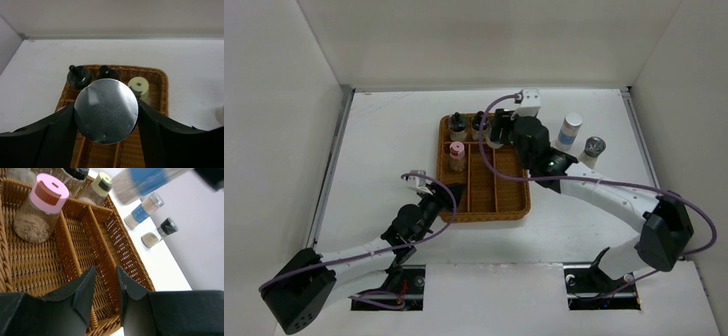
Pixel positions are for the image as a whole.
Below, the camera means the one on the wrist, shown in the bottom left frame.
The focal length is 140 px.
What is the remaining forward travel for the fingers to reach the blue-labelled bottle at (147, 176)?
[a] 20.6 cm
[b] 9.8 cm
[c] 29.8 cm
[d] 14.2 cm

[d] 14.2 cm

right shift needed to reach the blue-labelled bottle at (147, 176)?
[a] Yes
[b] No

[a] Yes

